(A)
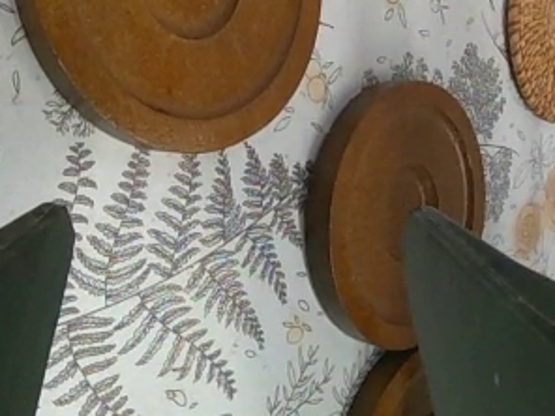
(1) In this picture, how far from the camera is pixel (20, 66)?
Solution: 188 mm.
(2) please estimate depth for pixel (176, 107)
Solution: 215 mm.
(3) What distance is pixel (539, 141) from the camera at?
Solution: 395 mm.
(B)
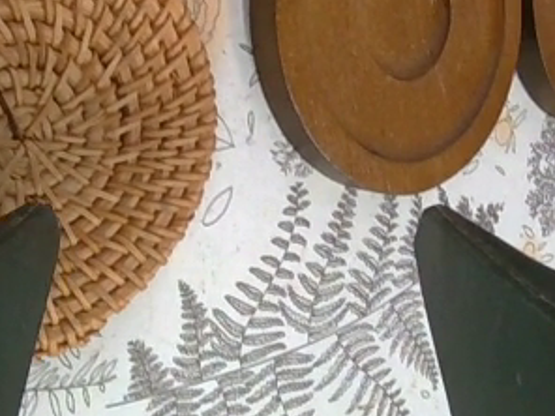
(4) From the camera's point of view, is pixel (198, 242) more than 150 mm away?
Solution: Yes.
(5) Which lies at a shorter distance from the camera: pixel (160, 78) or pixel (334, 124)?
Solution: Pixel (160, 78).
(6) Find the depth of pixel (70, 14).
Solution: 151 mm.
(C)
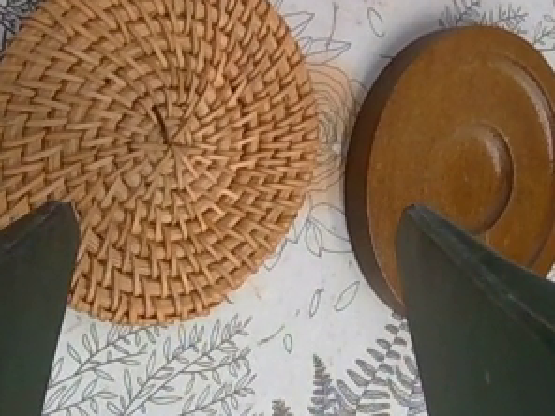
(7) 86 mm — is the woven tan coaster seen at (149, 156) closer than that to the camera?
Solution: No.
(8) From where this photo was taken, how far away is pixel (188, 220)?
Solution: 202 mm.
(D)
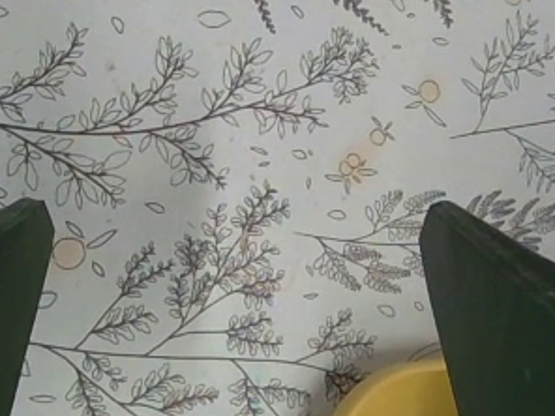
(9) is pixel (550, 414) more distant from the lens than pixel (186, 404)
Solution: No.
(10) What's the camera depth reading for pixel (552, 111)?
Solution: 281 mm.
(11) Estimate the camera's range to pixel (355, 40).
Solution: 242 mm.
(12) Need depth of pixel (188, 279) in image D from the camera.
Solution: 217 mm.
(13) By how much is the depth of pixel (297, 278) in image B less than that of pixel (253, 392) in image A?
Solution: 47 mm.
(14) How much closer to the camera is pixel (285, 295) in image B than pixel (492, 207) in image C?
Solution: 57 mm.
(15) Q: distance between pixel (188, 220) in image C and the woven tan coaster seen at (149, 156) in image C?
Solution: 22 mm.
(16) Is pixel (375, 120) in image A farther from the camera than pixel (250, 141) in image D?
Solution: Yes.
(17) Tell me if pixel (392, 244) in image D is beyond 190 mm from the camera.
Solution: Yes.
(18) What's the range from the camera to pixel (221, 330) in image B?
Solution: 201 mm.
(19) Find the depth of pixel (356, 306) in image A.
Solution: 279 mm.
